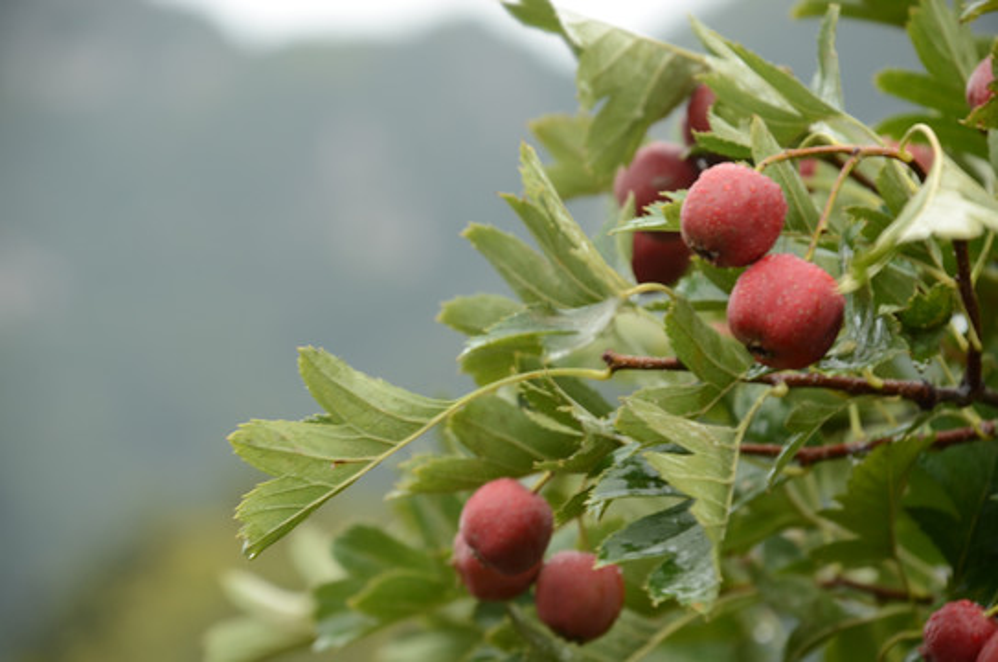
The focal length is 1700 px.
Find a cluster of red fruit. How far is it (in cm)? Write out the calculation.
Pixel: (732, 236)
Edge pixels: (651, 144), (824, 353)
Size in pixels = √((824 - 651)² + (353 - 144)²) = 271 px
Real size ≈ 4.4 cm
Depth = focal length × real size / size in pixels = 1700 × 4.4 / 271 = 27.6 cm
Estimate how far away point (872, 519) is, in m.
0.340
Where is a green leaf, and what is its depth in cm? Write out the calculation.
Pixel: (324, 445)
Edge pixels: (238, 517), (396, 387)
Size in pixels = √((396 - 238)² + (517 - 387)²) = 205 px
Real size ≈ 3.5 cm
Depth = focal length × real size / size in pixels = 1700 × 3.5 / 205 = 29.0 cm
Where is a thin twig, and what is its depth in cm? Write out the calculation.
Pixel: (870, 445)
Edge pixels: (743, 453), (993, 433)
Size in pixels = √((993 - 743)² + (453 - 433)²) = 251 px
Real size ≈ 4.9 cm
Depth = focal length × real size / size in pixels = 1700 × 4.9 / 251 = 33.2 cm
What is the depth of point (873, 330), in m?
0.283
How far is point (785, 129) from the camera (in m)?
0.324
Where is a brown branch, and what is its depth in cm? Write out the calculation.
Pixel: (820, 379)
Edge pixels: (603, 357), (997, 401)
Size in pixels = √((997 - 603)² + (401 - 357)²) = 396 px
Real size ≈ 6.9 cm
Depth = focal length × real size / size in pixels = 1700 × 6.9 / 396 = 29.6 cm
